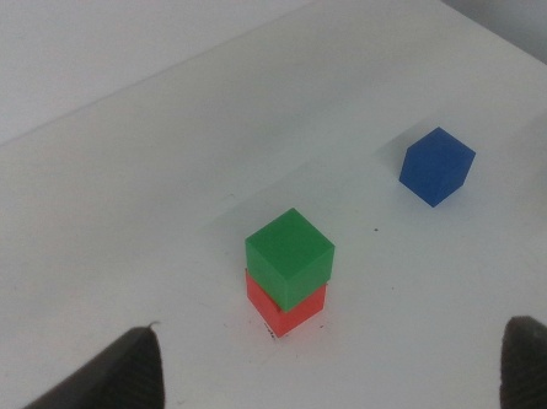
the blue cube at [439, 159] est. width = 7 centimeters
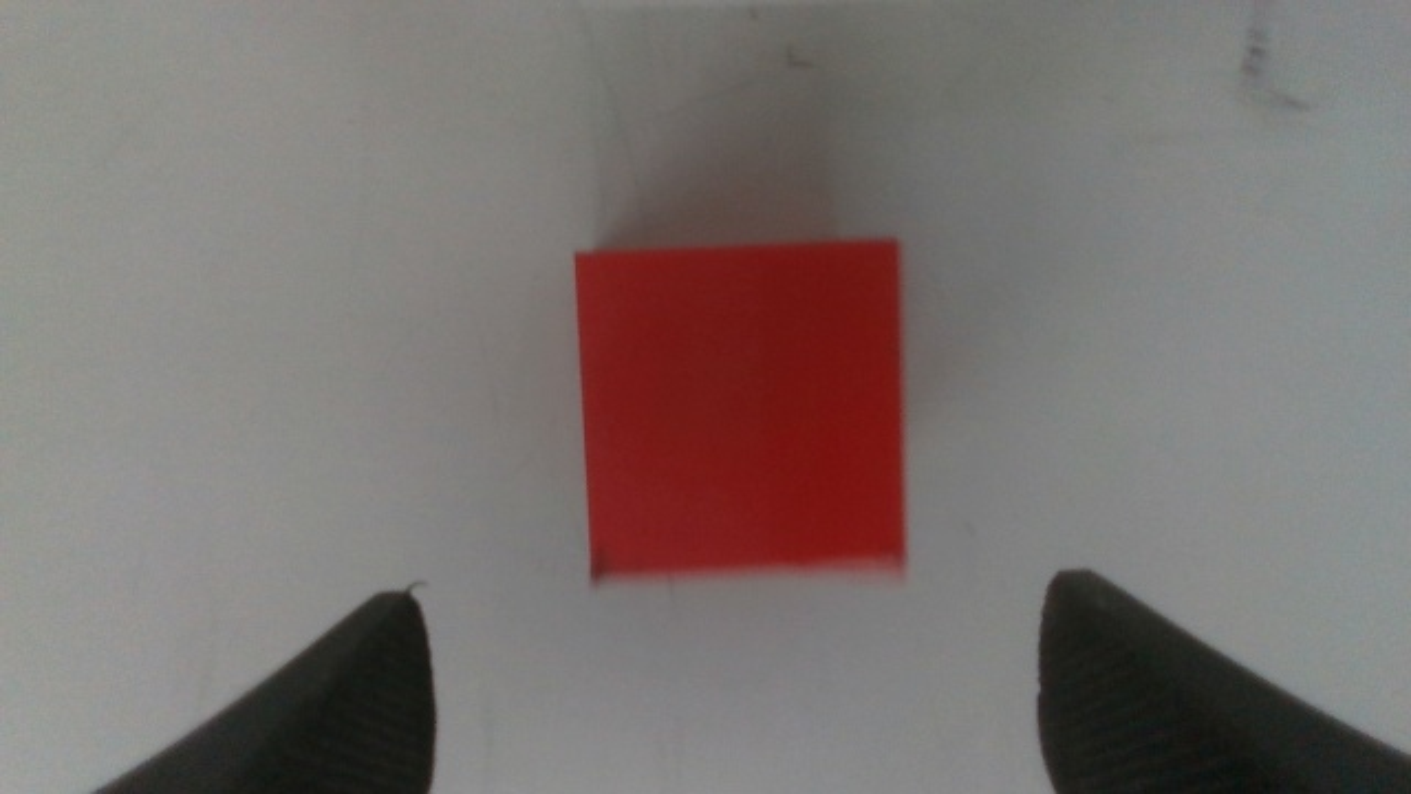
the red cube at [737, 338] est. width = 5 centimeters
